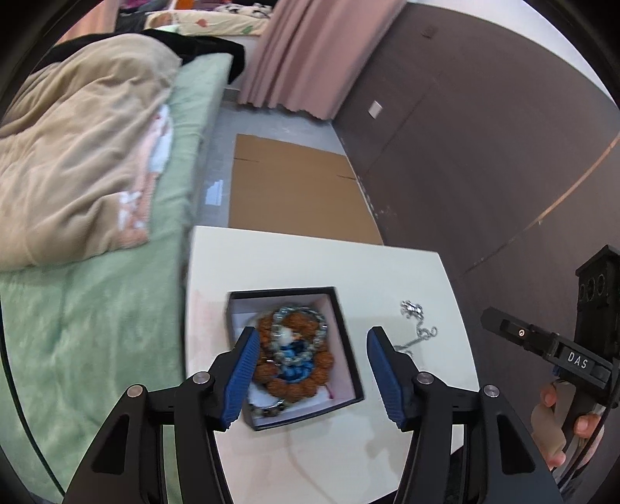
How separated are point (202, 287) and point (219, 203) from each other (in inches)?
27.64

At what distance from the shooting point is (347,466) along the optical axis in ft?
0.64

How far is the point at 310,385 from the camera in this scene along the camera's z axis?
207 mm

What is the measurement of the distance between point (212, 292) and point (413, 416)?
227 mm

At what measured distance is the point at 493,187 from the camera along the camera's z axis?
0.57 m

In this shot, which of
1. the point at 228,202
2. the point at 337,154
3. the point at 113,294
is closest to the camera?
the point at 113,294

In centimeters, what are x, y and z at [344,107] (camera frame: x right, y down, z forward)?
(22.8, -111.8, 136.9)

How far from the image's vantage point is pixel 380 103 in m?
1.05

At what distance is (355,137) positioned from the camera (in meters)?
1.28

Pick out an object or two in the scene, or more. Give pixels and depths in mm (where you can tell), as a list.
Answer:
- cream tabletop (310, 260): 312 mm
- silver chain (420, 335)
- knobbly brown bead bracelet (323, 359)
- black box (347, 349): 215 mm

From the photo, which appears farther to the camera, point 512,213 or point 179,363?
point 512,213

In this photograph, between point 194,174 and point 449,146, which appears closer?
point 194,174

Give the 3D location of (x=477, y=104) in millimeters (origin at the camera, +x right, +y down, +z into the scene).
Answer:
(608, -605, 554)

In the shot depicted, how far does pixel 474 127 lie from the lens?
0.59 metres

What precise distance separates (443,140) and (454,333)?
0.78m

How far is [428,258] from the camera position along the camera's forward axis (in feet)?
1.38

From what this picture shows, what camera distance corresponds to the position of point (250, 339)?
10.5 cm

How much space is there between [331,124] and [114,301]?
5.868 ft
